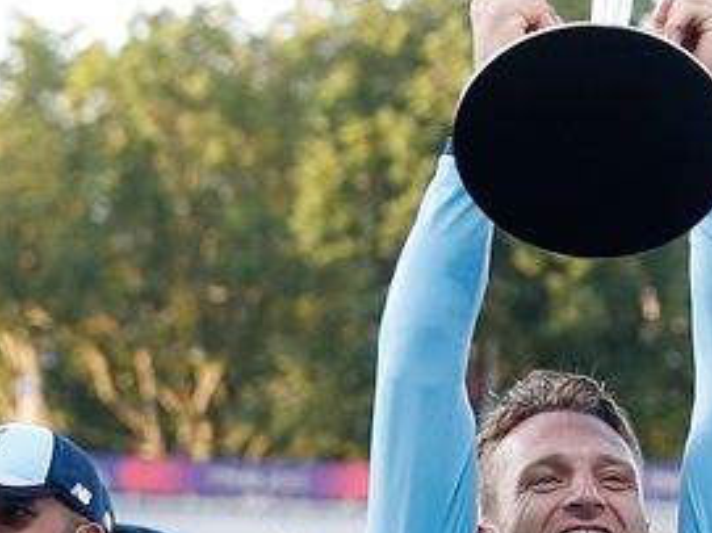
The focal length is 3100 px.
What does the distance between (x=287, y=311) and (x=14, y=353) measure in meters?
6.16

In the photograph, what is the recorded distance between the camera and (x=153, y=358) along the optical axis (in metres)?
60.9

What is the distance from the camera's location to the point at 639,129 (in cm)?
392

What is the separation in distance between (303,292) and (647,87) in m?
54.4

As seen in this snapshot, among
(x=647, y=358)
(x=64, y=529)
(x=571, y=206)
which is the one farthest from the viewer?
(x=647, y=358)

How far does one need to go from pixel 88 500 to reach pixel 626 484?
2.85 m

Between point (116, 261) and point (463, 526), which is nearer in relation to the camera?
point (463, 526)

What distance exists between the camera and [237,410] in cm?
5910

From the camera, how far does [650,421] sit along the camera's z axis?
2091 inches

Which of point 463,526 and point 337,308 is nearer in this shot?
point 463,526

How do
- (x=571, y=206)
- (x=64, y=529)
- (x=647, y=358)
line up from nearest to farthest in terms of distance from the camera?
(x=571, y=206), (x=64, y=529), (x=647, y=358)

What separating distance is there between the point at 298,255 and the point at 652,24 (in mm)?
54302

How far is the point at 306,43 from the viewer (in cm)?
6090

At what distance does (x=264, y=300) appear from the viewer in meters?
59.8

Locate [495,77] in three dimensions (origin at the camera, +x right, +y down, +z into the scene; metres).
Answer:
(0.17, -0.24, 3.88)

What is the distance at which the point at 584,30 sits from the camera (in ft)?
12.6

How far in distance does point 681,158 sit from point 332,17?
57056 millimetres

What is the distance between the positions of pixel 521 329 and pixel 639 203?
50.2 metres

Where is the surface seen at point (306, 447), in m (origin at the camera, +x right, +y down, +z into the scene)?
(-0.91, 3.30, 56.50)

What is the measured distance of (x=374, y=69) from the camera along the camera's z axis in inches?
2287

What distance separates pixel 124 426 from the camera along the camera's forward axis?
6242 centimetres

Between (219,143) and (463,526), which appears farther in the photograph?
(219,143)

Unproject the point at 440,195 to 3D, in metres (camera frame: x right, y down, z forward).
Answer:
(0.11, -0.10, 4.20)
